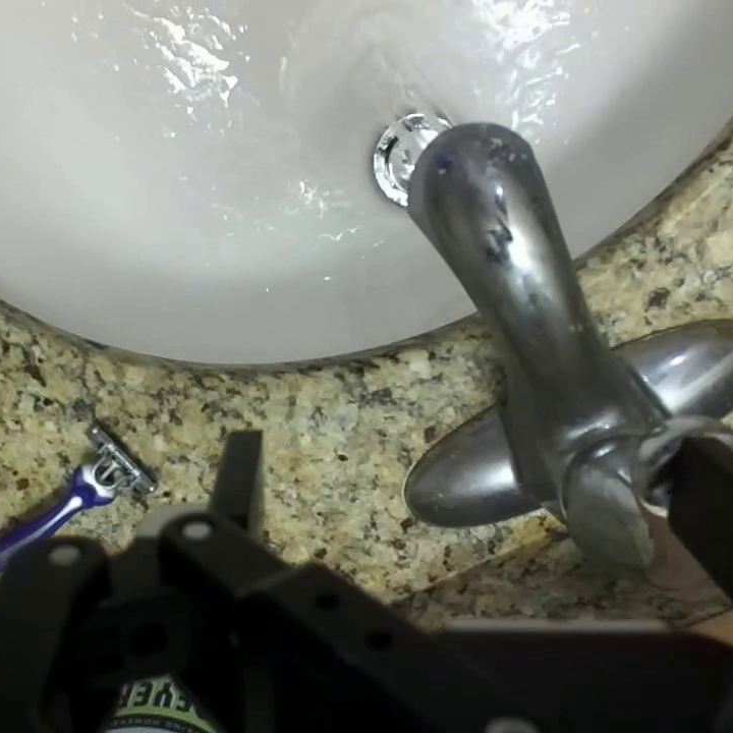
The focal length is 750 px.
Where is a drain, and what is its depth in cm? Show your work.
Location: (397, 156)
Edge pixels: (382, 191), (426, 113)
Size in the image = √((426 - 382)² + (191 - 113)²) = 90 px
Physical size ≈ 3.4 cm
Distance from the camera = focal length × physical size / size in the image = 750 × 3.4 / 90 = 28.3 cm
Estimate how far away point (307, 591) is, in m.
0.094
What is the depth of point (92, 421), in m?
0.321
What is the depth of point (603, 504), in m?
0.238
